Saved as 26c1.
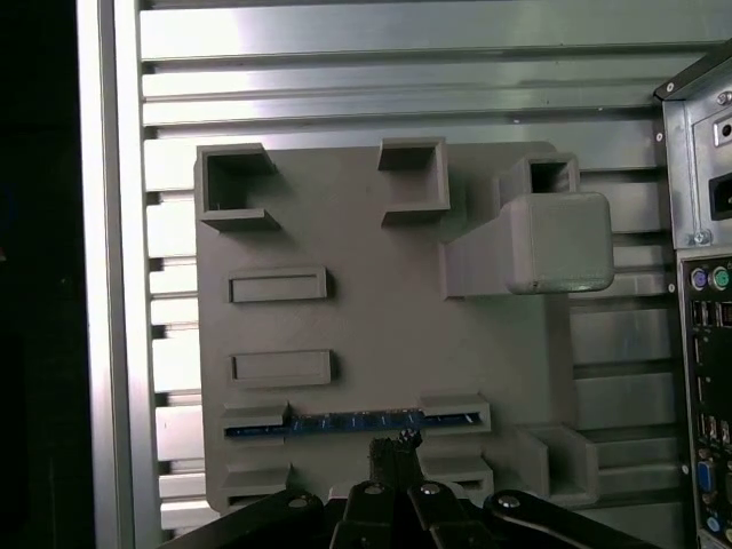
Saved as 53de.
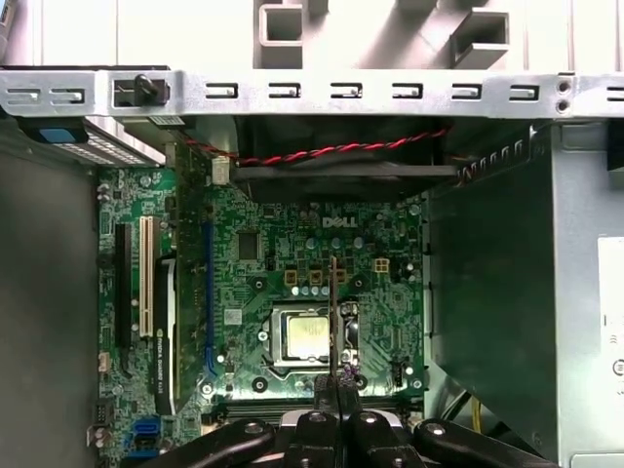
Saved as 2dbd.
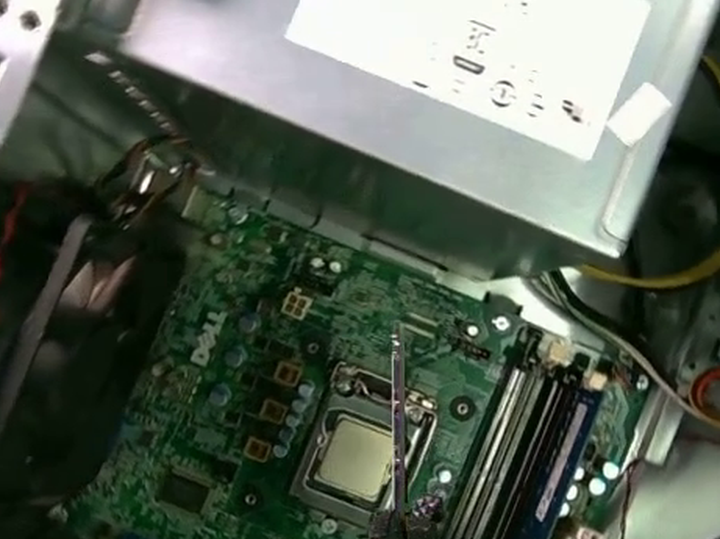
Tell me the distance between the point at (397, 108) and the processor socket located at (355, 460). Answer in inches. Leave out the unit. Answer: 7.0
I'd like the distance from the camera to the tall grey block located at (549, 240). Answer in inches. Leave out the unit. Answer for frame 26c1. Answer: 5.0
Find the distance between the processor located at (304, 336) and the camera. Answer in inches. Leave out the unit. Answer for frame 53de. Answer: 11.3
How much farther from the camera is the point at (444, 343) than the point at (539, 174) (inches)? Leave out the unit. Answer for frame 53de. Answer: 4.5
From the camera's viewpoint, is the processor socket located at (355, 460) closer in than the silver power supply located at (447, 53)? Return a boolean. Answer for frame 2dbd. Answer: false
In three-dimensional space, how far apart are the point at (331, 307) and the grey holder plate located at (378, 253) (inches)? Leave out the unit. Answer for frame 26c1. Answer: 1.6
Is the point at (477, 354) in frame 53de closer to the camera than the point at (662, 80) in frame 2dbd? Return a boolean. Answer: false
